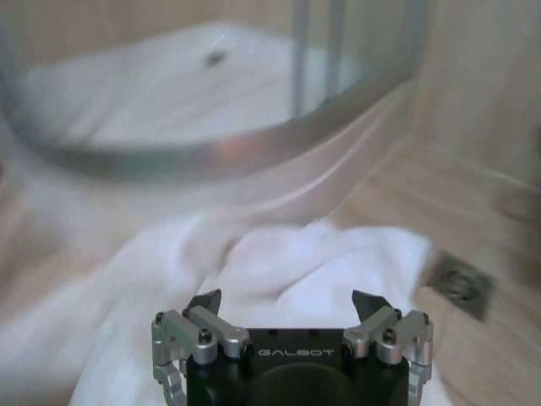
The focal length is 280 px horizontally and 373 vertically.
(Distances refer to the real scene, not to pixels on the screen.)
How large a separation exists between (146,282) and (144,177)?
0.411 feet

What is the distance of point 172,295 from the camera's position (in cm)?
42.0

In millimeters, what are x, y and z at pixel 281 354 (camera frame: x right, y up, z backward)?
(4, -53, -133)

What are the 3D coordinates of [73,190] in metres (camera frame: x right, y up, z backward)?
(-0.384, 0.027, -0.531)

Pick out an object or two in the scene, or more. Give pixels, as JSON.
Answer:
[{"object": "towel", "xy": [279, 271]}]

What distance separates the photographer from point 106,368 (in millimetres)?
342

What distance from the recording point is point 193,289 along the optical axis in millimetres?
427

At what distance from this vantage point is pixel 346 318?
40.5 centimetres

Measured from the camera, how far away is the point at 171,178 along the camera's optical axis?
422 millimetres

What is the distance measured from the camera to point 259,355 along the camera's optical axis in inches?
5.27

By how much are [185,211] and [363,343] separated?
358 millimetres

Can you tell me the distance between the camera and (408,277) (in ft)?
1.59

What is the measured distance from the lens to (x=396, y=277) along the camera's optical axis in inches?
18.08
